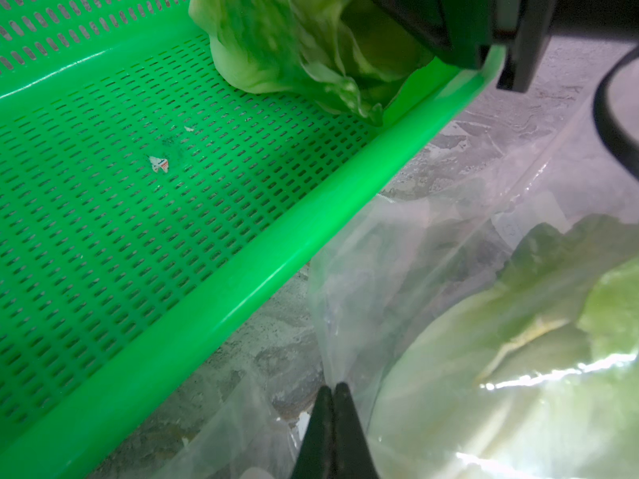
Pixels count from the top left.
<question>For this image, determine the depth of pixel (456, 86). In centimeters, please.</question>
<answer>Approximately 12.0 centimeters.</answer>
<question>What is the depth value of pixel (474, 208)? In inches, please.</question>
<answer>About 8.3 inches from the camera.</answer>
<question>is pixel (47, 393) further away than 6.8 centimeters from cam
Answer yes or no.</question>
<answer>Yes.</answer>
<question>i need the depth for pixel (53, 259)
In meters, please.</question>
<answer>That's 0.166 meters.</answer>
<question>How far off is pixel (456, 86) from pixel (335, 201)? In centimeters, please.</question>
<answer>Roughly 8.4 centimeters in a straight line.</answer>
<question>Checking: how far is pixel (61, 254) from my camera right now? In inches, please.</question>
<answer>It's roughly 6.6 inches from the lens.</answer>
